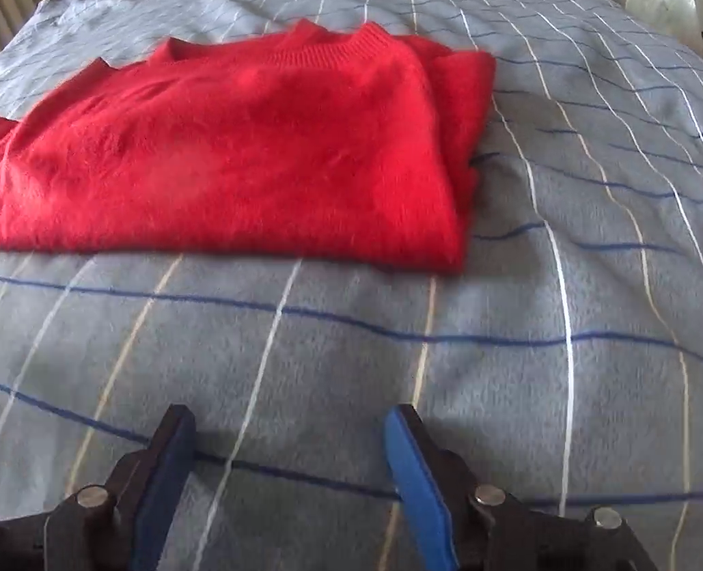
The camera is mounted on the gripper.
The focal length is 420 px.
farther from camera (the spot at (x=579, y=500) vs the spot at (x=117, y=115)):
the spot at (x=117, y=115)
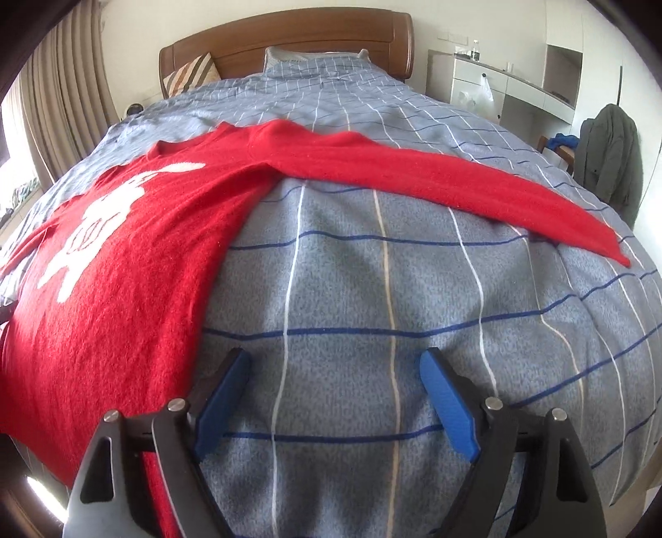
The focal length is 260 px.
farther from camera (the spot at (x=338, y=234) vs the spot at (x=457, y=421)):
the spot at (x=338, y=234)
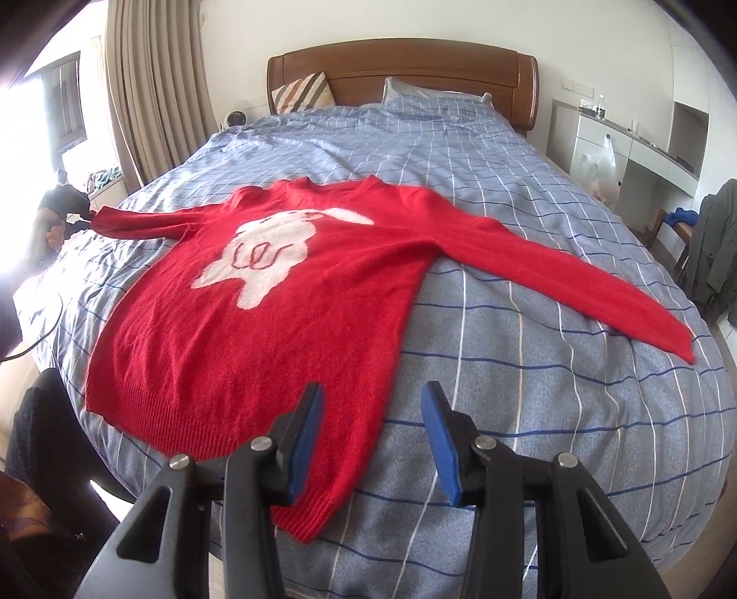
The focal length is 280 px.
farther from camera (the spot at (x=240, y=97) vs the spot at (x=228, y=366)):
the spot at (x=240, y=97)
